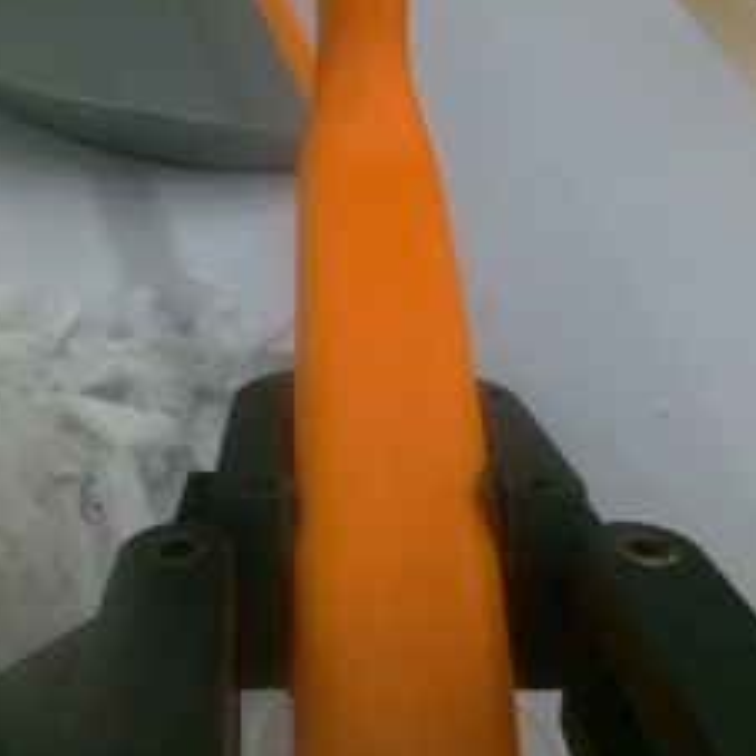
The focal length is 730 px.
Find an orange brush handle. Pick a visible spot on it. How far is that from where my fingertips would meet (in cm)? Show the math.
Where the fingertips would meet: pixel (363, 446), depth ≈ 11.2 cm
Orange brush handle: pixel (403, 684), depth ≈ 7.1 cm
Forward = object depth − fingertip depth = 7.1 − 11.2 = -4.1 cm
Right of the fingertips ≈ 0.1 cm
Down from the fingertips ≈ 2.0 cm
Total distance = √(forward² + right² + down²) = √((-4.1)² + 0.1² + 2.0²) = 4.6 cm
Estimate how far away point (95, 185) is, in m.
0.226
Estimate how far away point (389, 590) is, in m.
0.076
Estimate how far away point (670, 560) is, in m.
0.068
